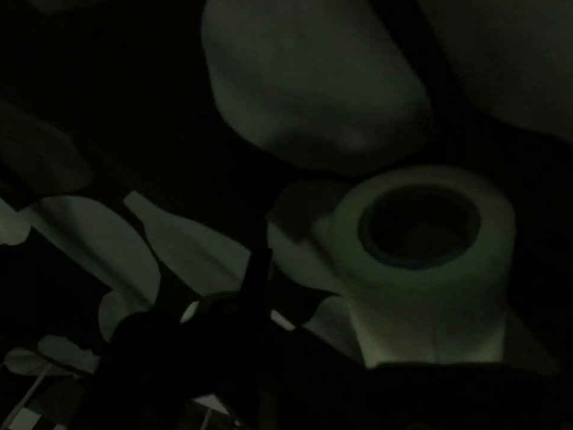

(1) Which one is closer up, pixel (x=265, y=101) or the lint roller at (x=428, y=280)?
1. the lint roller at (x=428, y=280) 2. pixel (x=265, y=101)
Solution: 1. the lint roller at (x=428, y=280)
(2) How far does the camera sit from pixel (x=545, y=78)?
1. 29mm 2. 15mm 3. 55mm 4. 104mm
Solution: 4. 104mm
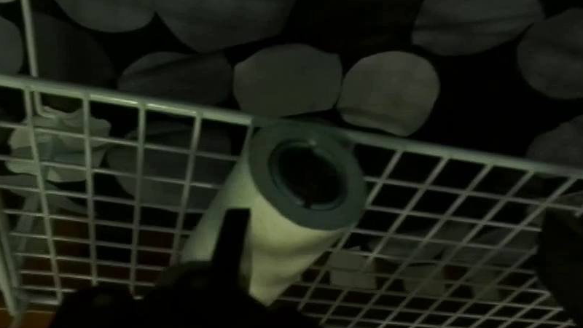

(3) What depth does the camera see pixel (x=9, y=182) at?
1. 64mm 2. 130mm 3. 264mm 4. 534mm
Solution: 4. 534mm
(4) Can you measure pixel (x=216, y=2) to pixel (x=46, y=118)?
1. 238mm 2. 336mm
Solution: 1. 238mm
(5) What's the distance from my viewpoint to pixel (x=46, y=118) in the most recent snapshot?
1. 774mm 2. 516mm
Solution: 2. 516mm
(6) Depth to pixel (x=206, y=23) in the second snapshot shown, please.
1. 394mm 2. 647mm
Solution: 1. 394mm
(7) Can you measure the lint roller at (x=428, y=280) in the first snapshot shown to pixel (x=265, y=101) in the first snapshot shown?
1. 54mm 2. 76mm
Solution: 2. 76mm
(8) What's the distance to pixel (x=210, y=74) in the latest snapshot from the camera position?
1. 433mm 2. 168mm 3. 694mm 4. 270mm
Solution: 1. 433mm
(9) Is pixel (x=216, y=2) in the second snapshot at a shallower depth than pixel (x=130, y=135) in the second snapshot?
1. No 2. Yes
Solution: 2. Yes
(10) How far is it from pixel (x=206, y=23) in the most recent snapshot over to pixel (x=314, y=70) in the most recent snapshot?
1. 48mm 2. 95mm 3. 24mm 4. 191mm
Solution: 2. 95mm
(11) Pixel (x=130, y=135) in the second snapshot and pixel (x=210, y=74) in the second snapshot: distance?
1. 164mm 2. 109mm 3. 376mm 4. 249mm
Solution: 2. 109mm
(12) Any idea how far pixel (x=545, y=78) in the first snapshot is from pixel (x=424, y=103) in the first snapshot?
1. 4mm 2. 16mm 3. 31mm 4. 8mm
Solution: 3. 31mm
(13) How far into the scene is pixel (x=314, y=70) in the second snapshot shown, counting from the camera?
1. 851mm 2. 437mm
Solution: 2. 437mm
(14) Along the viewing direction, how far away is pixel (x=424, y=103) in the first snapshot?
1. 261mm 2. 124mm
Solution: 2. 124mm
